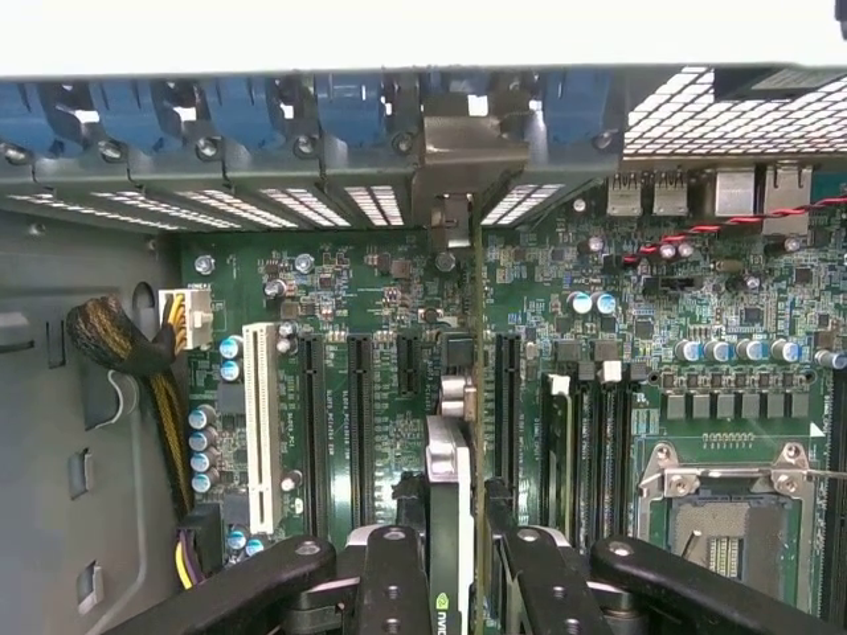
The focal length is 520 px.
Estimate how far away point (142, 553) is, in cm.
19.8
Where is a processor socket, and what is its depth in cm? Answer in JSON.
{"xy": [723, 516], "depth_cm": 22.2}
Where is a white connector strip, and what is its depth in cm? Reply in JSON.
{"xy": [262, 410], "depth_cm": 20.9}
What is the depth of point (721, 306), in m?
0.217
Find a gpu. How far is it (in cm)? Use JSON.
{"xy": [446, 488], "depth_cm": 13.2}
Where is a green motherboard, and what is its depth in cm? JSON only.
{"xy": [637, 304], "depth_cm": 21.7}
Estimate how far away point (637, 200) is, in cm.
19.8
